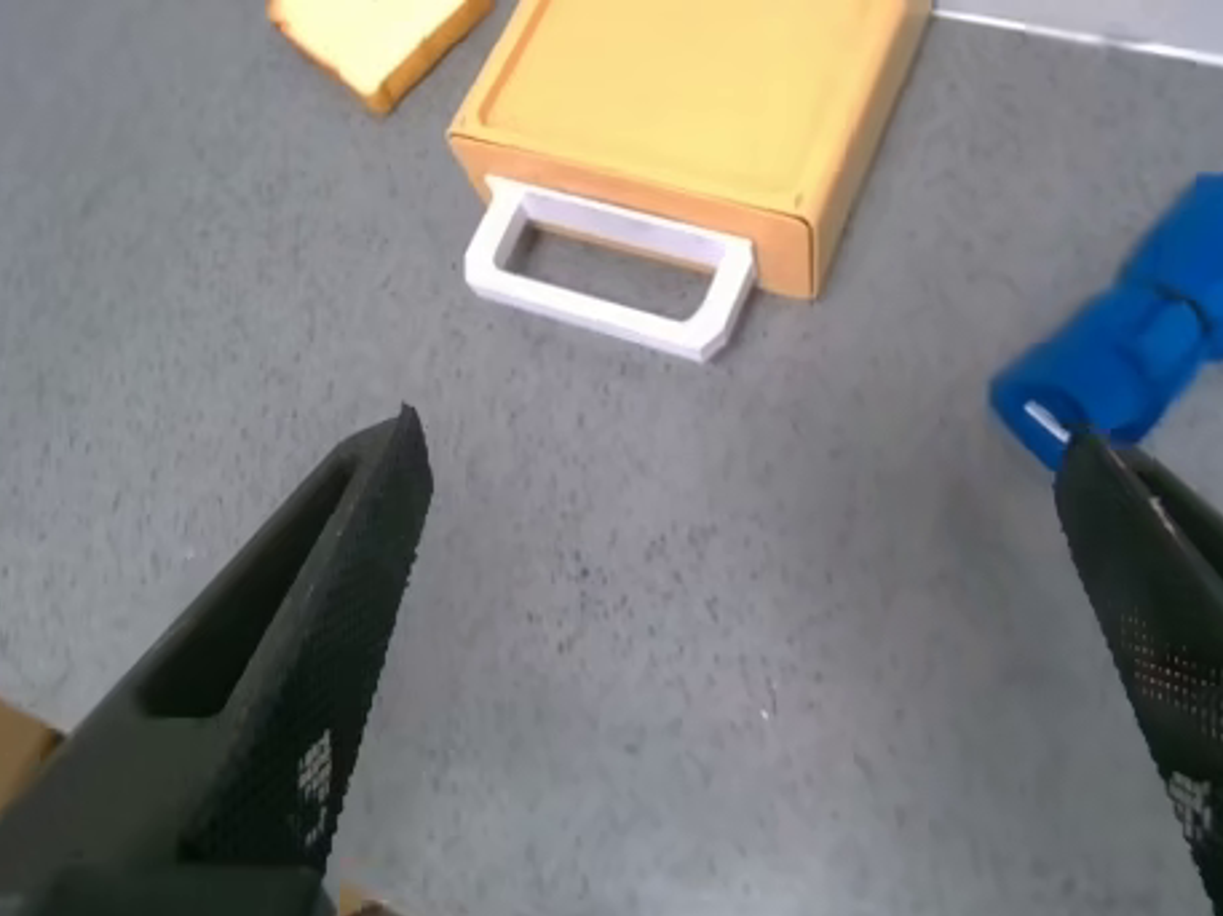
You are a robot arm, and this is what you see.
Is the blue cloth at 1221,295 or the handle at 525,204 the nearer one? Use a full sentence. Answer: Between the blue cloth at 1221,295 and the handle at 525,204, the lens is nearest to the blue cloth.
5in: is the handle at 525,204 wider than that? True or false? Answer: False.
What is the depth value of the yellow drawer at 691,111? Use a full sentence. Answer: The depth of the yellow drawer at 691,111 is 42.2cm.
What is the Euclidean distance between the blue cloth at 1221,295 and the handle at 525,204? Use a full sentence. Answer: Going straight from the blue cloth at 1221,295 to the handle at 525,204 covers 33.6cm.
